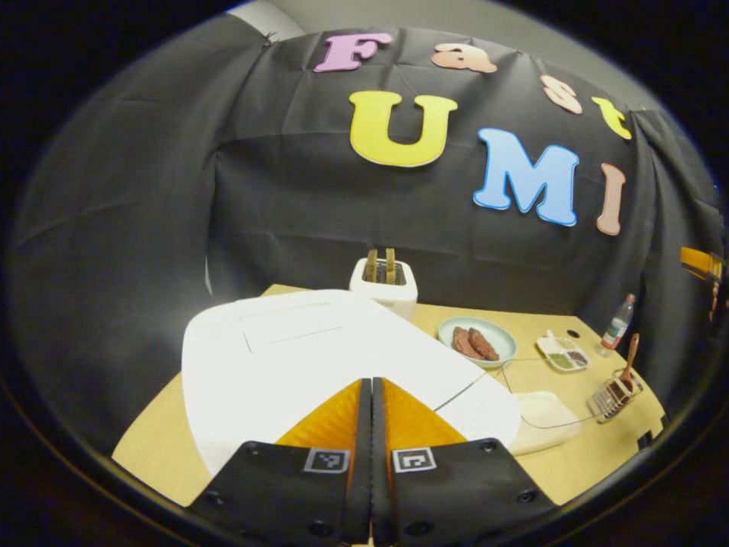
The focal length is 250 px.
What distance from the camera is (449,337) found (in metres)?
0.581

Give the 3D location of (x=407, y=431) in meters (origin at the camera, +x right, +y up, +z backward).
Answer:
(0.018, -0.077, -0.082)

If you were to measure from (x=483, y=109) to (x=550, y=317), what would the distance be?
0.872 m

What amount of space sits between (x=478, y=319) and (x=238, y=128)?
109.3 centimetres

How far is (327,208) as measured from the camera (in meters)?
0.722

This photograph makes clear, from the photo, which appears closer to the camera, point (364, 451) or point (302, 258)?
point (364, 451)

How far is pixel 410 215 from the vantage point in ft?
2.291

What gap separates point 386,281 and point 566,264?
68.9 cm

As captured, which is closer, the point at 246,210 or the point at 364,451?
the point at 364,451

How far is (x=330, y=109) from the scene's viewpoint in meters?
0.605

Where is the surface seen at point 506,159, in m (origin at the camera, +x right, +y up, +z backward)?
(0.425, 0.395, -0.566)

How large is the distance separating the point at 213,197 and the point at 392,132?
684mm

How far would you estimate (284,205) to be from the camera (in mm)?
734

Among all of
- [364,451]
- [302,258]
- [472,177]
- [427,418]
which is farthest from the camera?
[302,258]

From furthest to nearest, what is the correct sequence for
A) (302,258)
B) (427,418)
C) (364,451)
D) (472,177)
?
1. (302,258)
2. (472,177)
3. (427,418)
4. (364,451)

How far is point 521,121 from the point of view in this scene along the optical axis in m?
0.505

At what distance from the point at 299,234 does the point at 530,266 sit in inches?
30.82

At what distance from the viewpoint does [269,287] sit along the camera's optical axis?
0.860m

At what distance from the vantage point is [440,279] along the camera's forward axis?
760mm

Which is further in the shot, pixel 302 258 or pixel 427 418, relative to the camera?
pixel 302 258

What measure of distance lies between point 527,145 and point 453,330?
0.695 metres

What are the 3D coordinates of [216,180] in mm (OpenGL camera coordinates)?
(-548, 395, -719)

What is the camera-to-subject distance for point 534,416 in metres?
0.300
